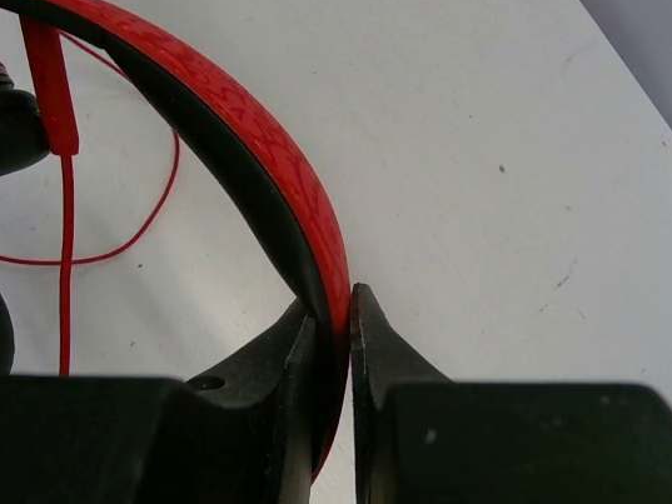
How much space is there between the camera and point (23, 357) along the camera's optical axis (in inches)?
12.25

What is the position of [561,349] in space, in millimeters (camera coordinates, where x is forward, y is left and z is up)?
(403, -189, -82)

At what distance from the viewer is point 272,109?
15.49 inches

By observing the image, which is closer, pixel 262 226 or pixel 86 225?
pixel 262 226

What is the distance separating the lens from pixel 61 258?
32.5cm

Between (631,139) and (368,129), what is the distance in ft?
0.932

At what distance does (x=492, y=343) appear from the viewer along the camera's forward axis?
15.31 inches

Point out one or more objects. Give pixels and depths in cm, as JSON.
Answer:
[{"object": "red headband", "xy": [247, 121], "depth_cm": 10.8}]

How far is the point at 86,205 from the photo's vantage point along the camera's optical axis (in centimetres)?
34.2

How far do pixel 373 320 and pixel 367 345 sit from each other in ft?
0.064

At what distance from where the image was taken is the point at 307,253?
0.109 metres

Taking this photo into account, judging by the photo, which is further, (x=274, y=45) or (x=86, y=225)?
(x=274, y=45)

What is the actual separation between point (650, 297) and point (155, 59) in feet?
1.561

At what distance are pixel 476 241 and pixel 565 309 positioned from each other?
98 millimetres

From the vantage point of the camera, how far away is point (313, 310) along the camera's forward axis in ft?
0.373

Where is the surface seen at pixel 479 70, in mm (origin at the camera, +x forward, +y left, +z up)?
(455, -137, 173)

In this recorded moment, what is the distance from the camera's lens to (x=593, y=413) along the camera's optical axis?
1.29 inches

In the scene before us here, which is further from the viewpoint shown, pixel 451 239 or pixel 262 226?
pixel 451 239
